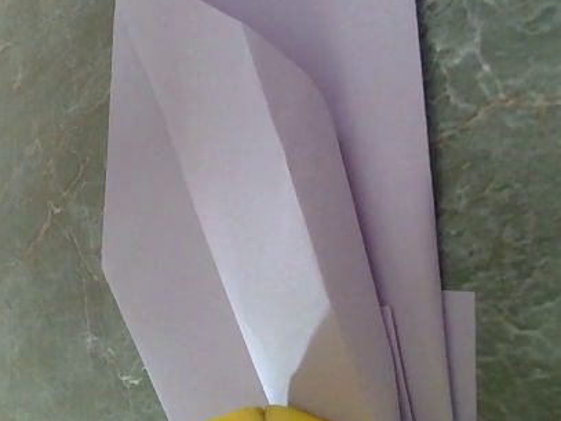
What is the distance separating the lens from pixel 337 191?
0.08 m

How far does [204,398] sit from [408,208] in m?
0.07

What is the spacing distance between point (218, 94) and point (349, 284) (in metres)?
0.04

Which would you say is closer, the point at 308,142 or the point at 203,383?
the point at 308,142

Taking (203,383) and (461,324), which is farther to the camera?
(203,383)

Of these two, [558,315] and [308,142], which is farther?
[308,142]

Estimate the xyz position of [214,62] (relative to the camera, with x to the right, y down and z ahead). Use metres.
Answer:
(-0.012, -0.027, 0.100)

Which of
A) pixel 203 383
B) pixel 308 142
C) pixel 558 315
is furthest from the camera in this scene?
pixel 203 383

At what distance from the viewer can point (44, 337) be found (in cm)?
19.1

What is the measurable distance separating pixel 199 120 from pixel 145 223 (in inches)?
1.58

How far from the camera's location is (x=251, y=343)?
0.10 meters

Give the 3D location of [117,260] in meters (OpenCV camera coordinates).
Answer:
(-0.045, 0.014, 0.146)

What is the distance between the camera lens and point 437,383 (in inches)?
2.95

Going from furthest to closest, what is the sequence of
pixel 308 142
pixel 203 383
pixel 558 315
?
pixel 203 383, pixel 308 142, pixel 558 315

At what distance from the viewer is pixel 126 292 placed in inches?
5.58

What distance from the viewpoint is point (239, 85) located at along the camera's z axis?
95mm

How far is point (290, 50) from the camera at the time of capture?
0.316 ft

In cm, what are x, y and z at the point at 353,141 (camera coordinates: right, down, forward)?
(1.1, -1.1, 8.6)

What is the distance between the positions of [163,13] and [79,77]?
2.85 inches

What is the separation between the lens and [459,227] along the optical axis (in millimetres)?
75

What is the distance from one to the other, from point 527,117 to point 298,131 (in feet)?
0.11

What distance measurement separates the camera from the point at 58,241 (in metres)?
0.18
